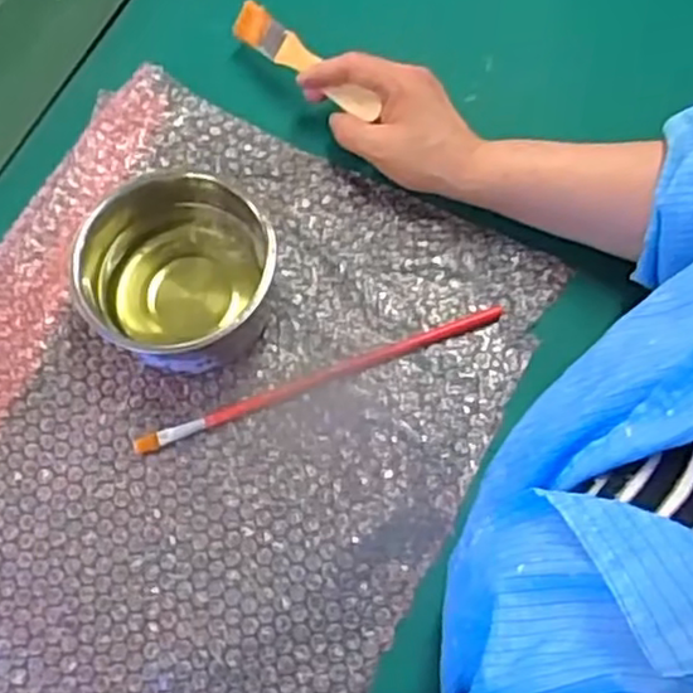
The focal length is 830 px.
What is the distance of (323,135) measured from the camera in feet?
1.98

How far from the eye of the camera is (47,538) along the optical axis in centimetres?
50.3

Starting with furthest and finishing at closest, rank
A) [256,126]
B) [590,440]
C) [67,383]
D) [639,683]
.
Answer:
[256,126]
[67,383]
[590,440]
[639,683]

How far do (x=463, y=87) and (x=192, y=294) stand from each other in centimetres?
25.7

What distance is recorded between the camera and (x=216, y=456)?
0.52 m

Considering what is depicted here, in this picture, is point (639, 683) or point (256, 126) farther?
point (256, 126)

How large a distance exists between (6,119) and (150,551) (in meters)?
0.35

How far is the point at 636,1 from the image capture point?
0.66 meters

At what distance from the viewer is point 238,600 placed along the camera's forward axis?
19.15 inches

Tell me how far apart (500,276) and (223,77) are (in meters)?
0.26

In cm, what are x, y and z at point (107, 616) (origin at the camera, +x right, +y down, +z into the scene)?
(-14.4, 16.3, 48.6)

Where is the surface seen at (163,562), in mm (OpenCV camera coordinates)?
(-112, 132, 497)

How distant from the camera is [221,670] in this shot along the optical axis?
1.547 feet

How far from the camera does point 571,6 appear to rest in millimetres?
658

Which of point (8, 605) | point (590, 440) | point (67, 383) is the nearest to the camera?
point (590, 440)

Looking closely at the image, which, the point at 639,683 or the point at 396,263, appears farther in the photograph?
the point at 396,263

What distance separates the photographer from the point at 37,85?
2.092 feet

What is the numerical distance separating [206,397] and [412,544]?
16.2 centimetres

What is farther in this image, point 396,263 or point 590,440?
point 396,263

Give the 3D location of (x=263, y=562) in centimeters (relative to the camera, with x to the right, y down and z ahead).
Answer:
(-5.0, 13.1, 49.3)

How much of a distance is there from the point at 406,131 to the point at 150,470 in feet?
0.89

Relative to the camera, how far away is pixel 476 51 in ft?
2.08

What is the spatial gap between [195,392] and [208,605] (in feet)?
0.44
